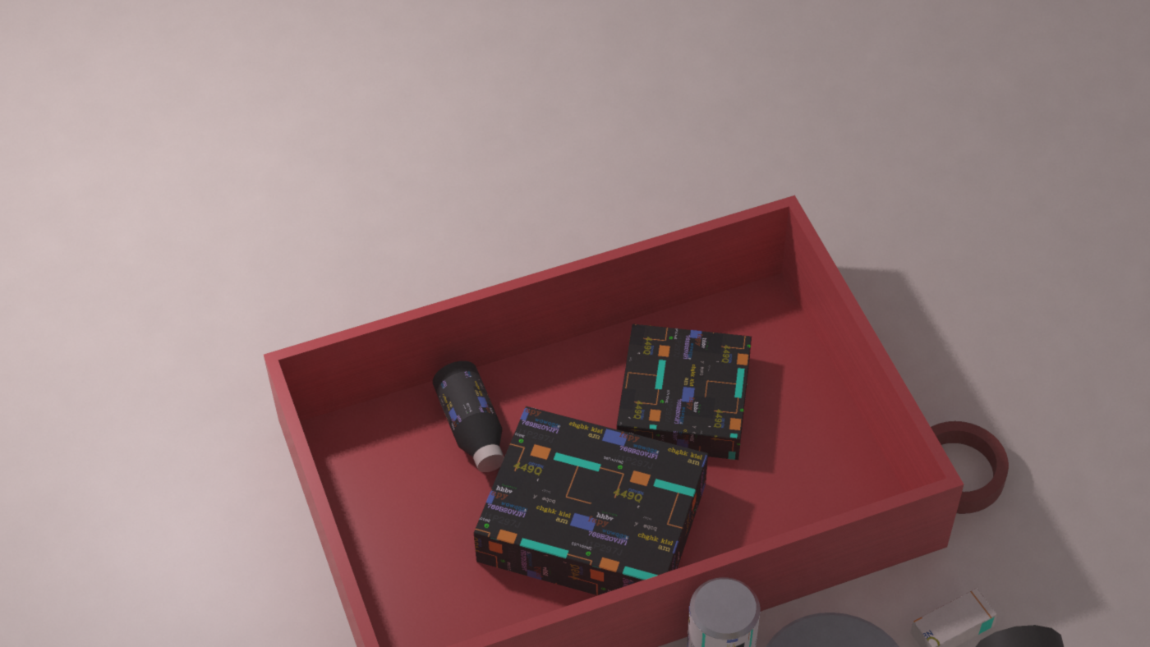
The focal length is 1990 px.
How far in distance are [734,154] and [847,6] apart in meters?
0.294

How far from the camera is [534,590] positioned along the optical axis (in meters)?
2.017

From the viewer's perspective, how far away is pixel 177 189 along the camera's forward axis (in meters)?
2.352

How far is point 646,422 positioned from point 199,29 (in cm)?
84.0

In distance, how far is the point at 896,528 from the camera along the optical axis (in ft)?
6.462

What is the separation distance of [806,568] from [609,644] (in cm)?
20.9

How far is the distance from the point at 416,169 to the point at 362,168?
2.51 inches

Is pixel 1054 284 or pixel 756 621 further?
pixel 1054 284

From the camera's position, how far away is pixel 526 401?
2.157m

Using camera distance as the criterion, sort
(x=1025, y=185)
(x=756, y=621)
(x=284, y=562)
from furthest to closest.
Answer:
(x=1025, y=185) > (x=284, y=562) > (x=756, y=621)

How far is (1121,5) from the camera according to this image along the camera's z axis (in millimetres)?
2517

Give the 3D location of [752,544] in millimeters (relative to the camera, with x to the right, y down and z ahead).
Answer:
(171, 212, 1911)

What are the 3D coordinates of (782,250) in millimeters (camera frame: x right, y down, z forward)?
(232, -81, 2227)

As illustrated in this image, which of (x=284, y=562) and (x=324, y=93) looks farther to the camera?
(x=324, y=93)

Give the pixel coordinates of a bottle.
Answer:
(470, 413)

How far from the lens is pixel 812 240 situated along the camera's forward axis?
2137 millimetres

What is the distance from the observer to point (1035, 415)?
2142mm

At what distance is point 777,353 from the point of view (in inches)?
86.31
